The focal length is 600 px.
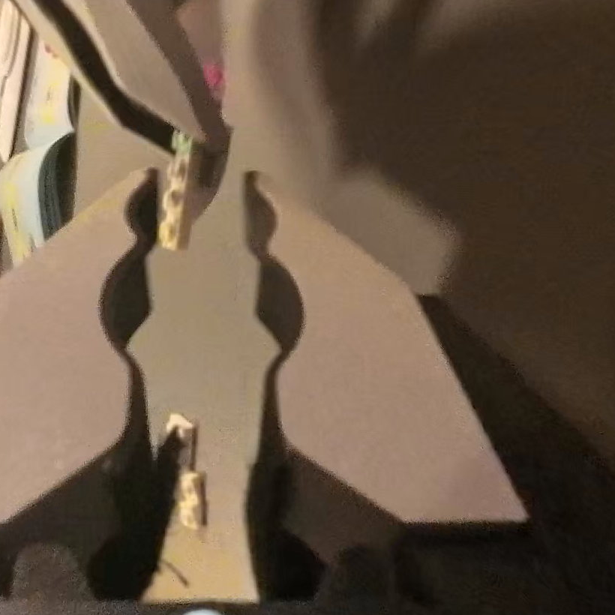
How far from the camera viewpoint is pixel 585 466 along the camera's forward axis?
79mm

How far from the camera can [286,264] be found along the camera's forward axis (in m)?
0.103

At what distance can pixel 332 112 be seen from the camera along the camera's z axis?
0.156 metres

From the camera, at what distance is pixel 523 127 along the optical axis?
11.5 centimetres

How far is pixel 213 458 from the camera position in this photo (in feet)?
0.664

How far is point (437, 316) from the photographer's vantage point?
0.097 m

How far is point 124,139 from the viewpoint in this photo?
0.909 ft
